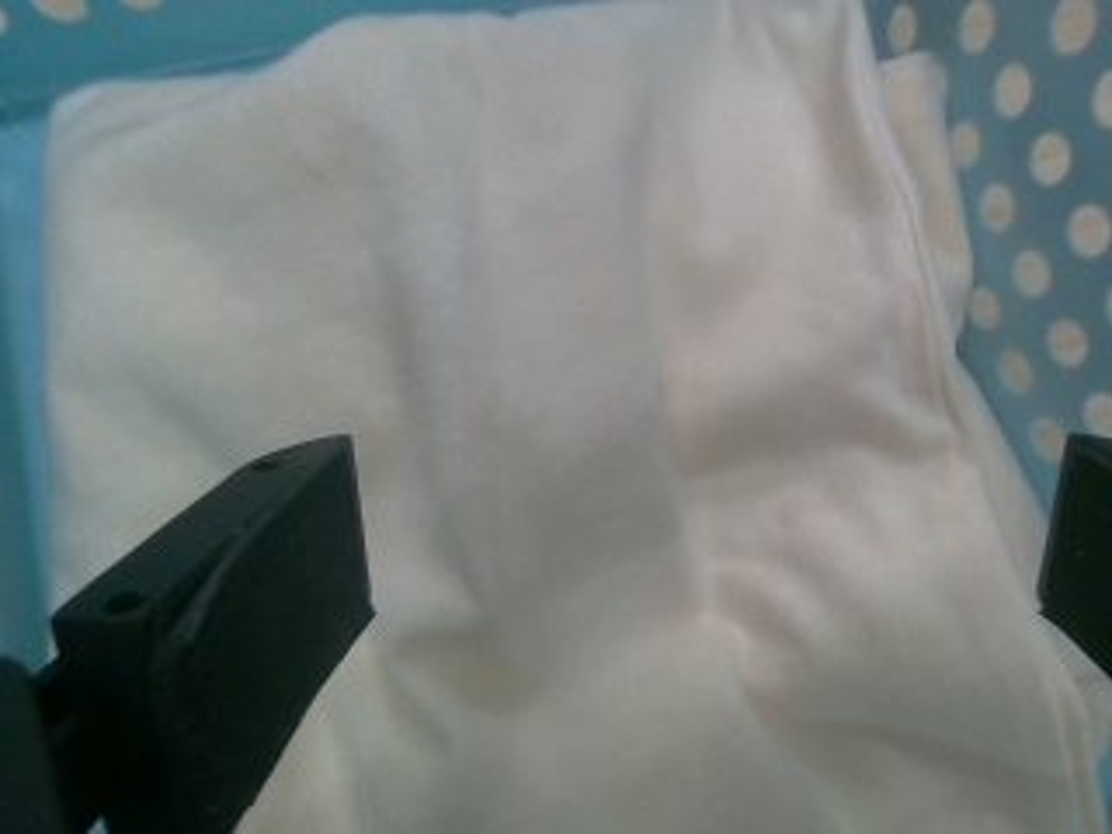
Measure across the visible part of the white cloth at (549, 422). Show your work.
True span ≈ 15.9 cm
Opposite edges: (54, 432), (954, 415)
Span in pixels = √((954 − 54)² + (432 − 415)²) = 900 px
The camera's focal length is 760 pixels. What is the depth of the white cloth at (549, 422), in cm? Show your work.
Distance = focal length × true span / span in pixels = 760 × 15.9 / 900 = 13.4 cm
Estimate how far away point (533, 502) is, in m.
0.123
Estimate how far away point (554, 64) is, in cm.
13.3
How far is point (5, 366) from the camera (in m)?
0.149
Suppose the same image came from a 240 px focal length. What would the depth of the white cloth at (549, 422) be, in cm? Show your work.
Distance = focal length × true span / span in pixels = 240 × 15.9 / 900 = 4.2 cm
